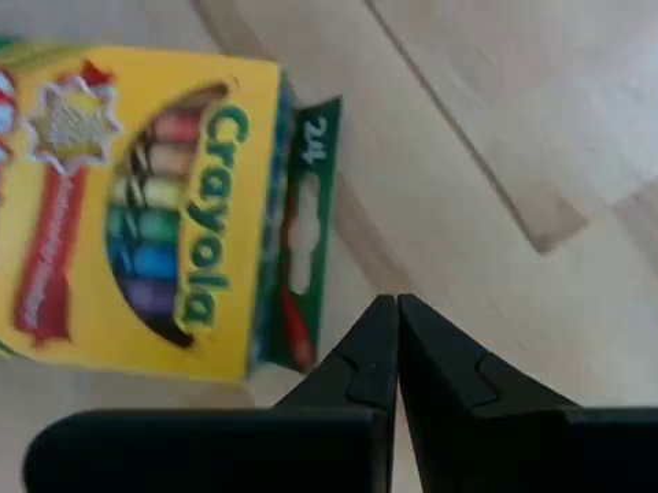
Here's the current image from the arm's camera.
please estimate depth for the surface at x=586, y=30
12.7 centimeters

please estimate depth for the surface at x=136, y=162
10.2 centimeters

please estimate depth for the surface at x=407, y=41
13.1 centimeters

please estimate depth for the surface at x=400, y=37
13.1 centimeters

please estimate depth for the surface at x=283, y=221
12.8 centimeters

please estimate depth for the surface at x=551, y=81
12.6 centimeters

